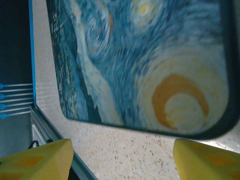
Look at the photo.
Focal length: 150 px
<question>From the camera's point of view, how much farther is point (44, 143) than point (121, 164)?
A. 32.8 inches B. 19.1 inches C. 11.1 inches</question>
<answer>C.</answer>
<question>Checking: how far is point (121, 164) from point (148, 158)?
A. 4.2 inches B. 6.0 inches C. 2.0 inches D. 2.9 inches</question>
<answer>C.</answer>
<question>How far off is point (27, 23) from whoever took this picture?
A. 9.1 inches B. 2.1 inches C. 19.1 inches D. 4.4 inches</question>
<answer>C.</answer>
<question>How distant is point (12, 124) from point (27, 23)?
A. 14.2 inches B. 23.1 inches</question>
<answer>A.</answer>
<question>Give me the range from the camera to point (30, 167).
A. 1.2 inches B. 2.4 inches</question>
<answer>B.</answer>
<question>camera to point (12, 124) distance pls
A. 39.1 inches B. 21.1 inches C. 72.8 inches</question>
<answer>B.</answer>
<question>Which one is more in the foreground, point (187, 173) or point (148, 158)?
A. point (187, 173) B. point (148, 158)</question>
<answer>A.</answer>
<question>How far is point (30, 167) located from point (44, 143)?
A. 9.7 inches B. 19.2 inches C. 4.9 inches D. 2.5 inches</question>
<answer>B.</answer>
